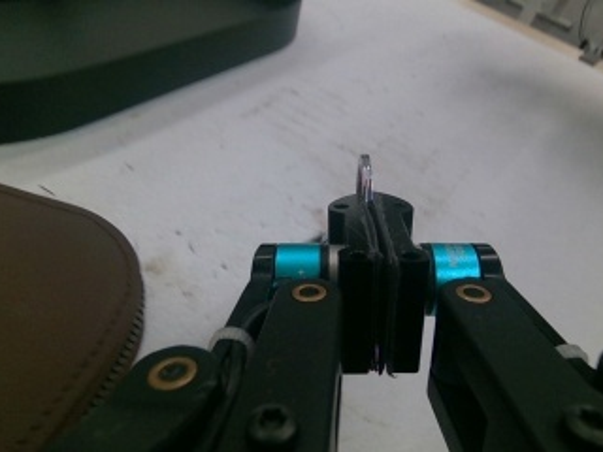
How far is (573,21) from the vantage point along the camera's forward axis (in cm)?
249.5

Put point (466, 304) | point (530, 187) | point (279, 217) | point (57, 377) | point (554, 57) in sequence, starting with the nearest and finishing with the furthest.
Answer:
point (466, 304) → point (57, 377) → point (279, 217) → point (530, 187) → point (554, 57)

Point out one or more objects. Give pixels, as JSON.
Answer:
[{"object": "thin metal ring", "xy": [364, 176]}]

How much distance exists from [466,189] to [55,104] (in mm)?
214

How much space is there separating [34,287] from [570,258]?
0.236 metres

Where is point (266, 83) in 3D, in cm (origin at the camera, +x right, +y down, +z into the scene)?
(-2.2, -9.3, 26.8)

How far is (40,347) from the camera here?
4.34 inches

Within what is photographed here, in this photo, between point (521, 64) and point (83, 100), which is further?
point (521, 64)

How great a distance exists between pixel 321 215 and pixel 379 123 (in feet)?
0.320

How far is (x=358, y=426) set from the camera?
13.5 centimetres

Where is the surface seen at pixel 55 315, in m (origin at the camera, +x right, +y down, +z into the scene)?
(-0.067, 0.025, 0.117)

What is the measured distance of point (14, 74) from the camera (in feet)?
0.742

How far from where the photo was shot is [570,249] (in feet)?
0.700

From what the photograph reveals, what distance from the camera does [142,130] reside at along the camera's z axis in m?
0.215

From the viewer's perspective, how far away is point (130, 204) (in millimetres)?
182

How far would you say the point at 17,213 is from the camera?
0.135m

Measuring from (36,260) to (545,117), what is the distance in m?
0.348

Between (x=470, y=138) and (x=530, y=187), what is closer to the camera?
(x=530, y=187)
